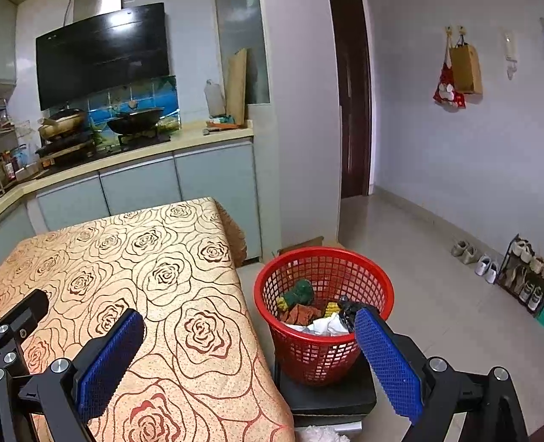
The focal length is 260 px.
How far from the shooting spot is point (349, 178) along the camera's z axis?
2332mm

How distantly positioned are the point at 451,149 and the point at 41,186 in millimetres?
2496

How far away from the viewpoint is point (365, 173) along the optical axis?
7.819ft

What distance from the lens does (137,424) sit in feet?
0.564

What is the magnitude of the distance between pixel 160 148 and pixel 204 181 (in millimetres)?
265

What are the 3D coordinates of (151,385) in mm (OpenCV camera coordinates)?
(-125, 174, 218)

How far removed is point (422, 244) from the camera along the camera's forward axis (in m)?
1.630

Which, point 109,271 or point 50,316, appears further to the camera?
point 109,271

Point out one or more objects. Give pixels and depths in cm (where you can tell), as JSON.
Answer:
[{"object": "red plastic mesh basket", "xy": [322, 314]}, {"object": "flat black block", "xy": [326, 392], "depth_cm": 37.8}]

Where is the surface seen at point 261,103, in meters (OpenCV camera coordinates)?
(-0.037, -0.501, 1.043)

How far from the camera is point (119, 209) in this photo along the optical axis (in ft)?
3.538

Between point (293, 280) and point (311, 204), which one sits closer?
point (293, 280)

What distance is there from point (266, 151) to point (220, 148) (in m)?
0.225

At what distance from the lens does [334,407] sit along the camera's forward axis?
351 millimetres

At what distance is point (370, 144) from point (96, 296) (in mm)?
2433

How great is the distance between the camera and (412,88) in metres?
1.676

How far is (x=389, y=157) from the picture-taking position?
7.130ft
